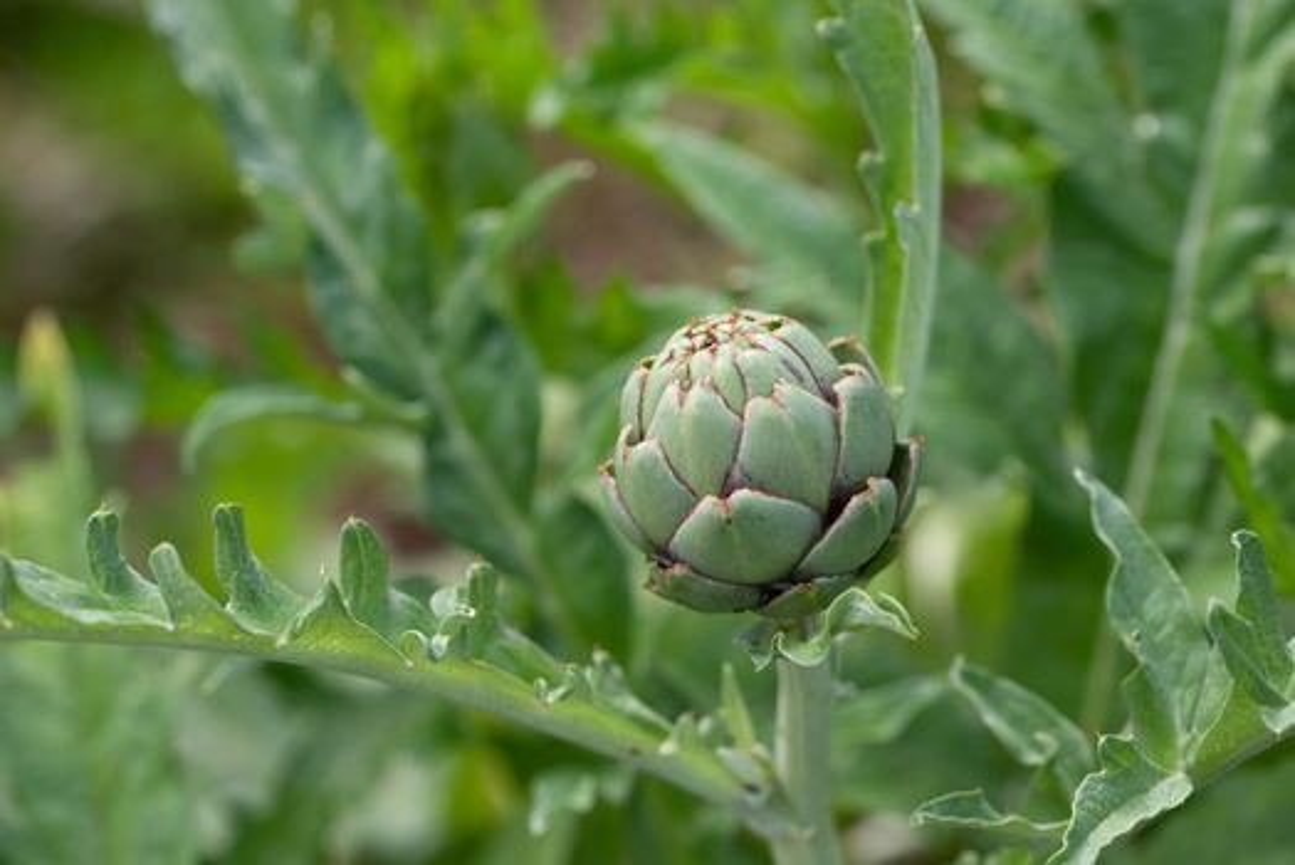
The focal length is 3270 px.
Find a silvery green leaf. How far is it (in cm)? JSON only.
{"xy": [826, 628], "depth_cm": 88.4}
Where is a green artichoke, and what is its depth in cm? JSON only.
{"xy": [757, 465], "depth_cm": 86.2}
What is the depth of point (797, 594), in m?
0.886
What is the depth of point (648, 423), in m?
0.881
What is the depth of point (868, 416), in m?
0.879
